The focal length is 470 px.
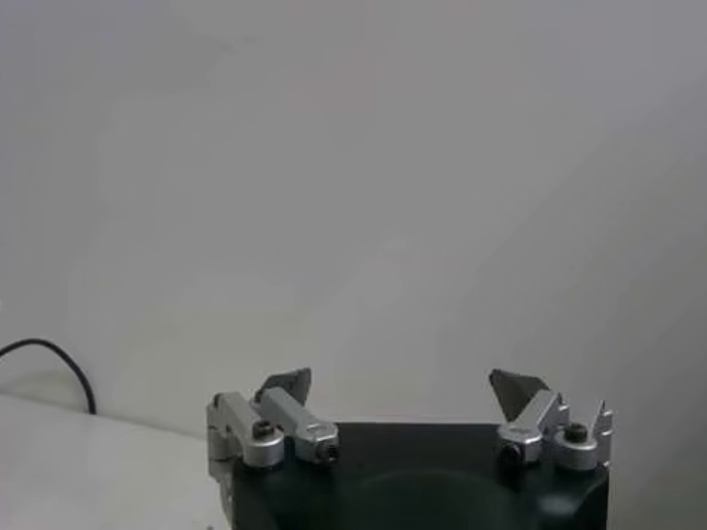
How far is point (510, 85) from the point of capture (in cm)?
47.6

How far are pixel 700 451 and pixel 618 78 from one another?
15.40 inches

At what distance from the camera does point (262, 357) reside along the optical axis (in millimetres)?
548

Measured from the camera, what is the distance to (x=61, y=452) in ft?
1.624

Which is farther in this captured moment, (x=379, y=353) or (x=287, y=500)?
(x=379, y=353)

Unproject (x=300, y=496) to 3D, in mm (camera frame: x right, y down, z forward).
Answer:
(-14, 61, 125)

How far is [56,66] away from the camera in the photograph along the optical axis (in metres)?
0.602

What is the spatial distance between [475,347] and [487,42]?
12.57 inches

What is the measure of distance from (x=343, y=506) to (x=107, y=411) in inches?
22.21

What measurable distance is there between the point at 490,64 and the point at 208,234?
1.204 ft

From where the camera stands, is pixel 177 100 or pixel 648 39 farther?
pixel 177 100

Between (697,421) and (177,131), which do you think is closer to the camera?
(697,421)

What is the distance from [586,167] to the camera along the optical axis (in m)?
0.464

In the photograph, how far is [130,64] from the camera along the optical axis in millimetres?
584

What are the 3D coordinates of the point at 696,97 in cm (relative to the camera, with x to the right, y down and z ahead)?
(33.5, -16.4, 43.9)

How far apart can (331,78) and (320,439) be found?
469 mm

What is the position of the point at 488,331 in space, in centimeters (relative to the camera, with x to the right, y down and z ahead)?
(14.4, 7.1, 49.4)

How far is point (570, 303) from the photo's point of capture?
1.561ft

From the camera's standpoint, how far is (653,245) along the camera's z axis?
0.456m

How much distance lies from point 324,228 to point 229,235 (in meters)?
0.116

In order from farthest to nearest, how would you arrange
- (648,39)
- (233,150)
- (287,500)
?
(233,150) → (648,39) → (287,500)

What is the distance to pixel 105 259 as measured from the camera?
0.591 meters

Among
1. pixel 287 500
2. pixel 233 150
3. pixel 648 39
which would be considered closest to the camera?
pixel 287 500
